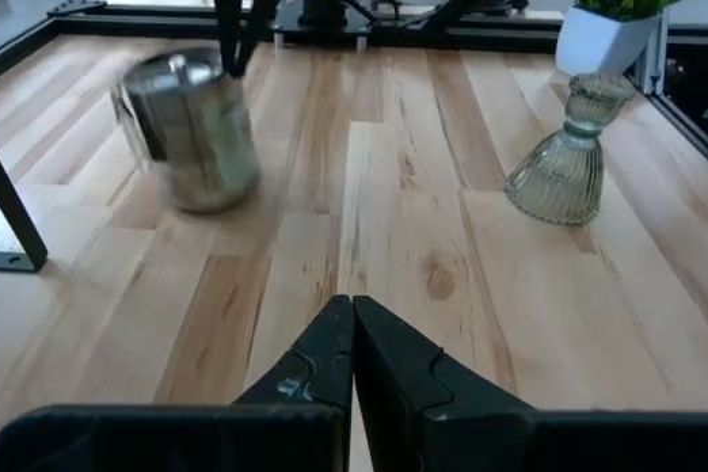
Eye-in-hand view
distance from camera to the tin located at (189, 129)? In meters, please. around 0.286 meters
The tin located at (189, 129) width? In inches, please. around 3.3 inches
